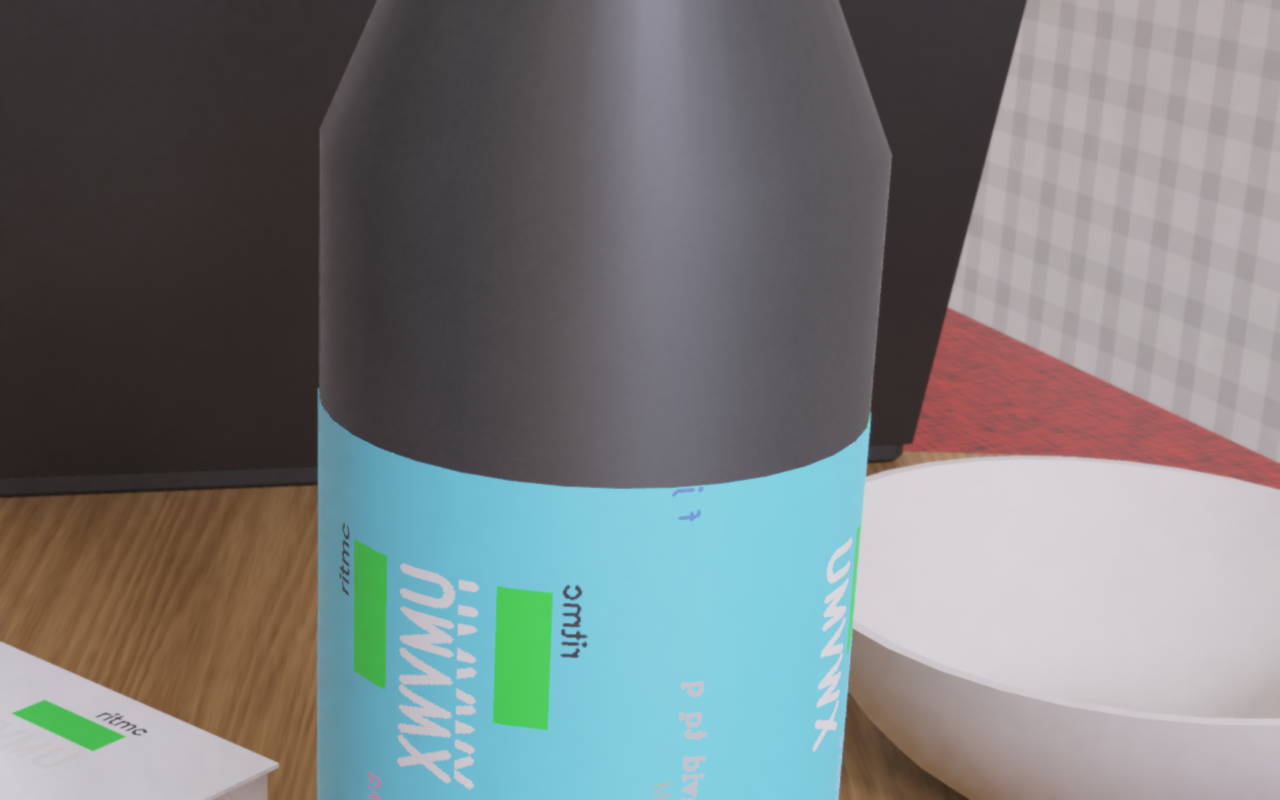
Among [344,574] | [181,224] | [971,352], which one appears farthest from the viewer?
[971,352]

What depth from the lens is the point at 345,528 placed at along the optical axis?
282mm

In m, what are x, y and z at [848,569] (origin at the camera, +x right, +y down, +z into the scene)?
(0.028, 0.023, 0.292)

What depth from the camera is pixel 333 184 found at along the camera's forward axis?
0.273 metres

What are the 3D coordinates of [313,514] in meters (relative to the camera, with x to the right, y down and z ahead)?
(-0.101, 0.035, 0.663)

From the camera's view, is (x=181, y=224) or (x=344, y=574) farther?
(x=181, y=224)

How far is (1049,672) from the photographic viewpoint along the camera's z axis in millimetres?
563

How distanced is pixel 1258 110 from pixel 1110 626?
1.412 feet

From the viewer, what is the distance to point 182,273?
628 millimetres

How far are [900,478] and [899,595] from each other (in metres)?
0.031

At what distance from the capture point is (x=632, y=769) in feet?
0.901

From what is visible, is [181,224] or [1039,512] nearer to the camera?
[1039,512]

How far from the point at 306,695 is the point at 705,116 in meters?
0.322

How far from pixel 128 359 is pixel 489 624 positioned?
1.305ft

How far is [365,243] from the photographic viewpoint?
0.877ft

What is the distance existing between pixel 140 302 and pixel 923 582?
0.243 meters

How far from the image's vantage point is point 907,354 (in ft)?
2.320

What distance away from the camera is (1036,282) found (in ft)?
3.577

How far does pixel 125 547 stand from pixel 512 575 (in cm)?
38.9

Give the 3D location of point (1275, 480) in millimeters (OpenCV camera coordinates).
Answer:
(220, 28, 743)

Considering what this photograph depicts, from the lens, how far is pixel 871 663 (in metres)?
0.467

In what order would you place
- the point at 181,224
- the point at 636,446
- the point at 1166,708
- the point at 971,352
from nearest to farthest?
the point at 636,446 < the point at 1166,708 < the point at 181,224 < the point at 971,352
